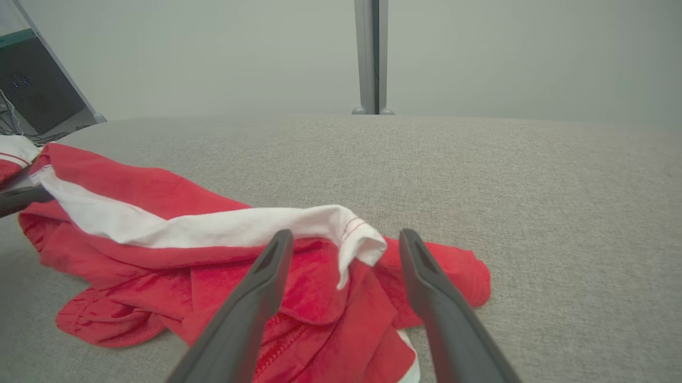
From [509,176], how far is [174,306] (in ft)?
0.915

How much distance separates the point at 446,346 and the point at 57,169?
10.61 inches

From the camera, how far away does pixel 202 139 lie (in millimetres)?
358

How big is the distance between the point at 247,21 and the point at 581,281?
2.527ft

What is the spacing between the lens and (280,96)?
728mm

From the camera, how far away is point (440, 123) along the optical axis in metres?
0.335

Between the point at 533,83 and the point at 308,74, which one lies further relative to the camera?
the point at 308,74

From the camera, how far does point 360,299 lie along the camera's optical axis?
120 millimetres

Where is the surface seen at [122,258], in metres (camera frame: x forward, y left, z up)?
(0.157, 0.133, -0.028)

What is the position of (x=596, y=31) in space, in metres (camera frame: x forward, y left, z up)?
(0.453, -0.470, 0.333)

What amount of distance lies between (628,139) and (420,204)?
0.269 metres

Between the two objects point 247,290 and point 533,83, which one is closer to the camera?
point 247,290

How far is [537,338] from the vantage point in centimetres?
14.1

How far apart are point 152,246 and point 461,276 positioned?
0.180 meters

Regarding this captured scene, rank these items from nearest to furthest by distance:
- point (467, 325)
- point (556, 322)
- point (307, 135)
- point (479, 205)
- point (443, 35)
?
point (467, 325)
point (556, 322)
point (479, 205)
point (307, 135)
point (443, 35)

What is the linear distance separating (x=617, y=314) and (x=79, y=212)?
1.118 feet

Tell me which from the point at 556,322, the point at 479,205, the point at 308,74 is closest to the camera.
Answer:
the point at 556,322

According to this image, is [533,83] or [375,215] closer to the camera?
[375,215]

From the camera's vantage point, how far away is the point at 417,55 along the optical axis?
1.876 ft

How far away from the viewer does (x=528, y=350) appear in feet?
0.450

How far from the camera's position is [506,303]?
155 mm

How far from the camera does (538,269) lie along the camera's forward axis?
0.169 meters

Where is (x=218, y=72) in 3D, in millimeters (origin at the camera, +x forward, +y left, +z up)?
(720, 340, 388)
